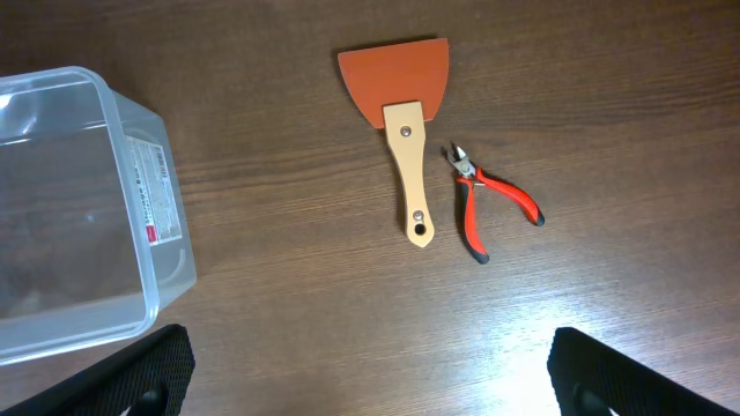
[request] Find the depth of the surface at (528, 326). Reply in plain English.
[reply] The surface at (528, 326) sits about 0.361 m away.
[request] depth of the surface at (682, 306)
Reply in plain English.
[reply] Around 0.364 m.
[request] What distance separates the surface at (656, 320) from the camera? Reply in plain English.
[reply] The camera is 0.364 m from the surface at (656, 320).
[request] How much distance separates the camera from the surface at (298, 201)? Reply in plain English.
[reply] 0.351 m or so.
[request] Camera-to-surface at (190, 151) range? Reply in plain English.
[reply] 0.347 m or so.
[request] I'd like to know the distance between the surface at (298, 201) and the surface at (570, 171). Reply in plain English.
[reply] I get 0.259 m.
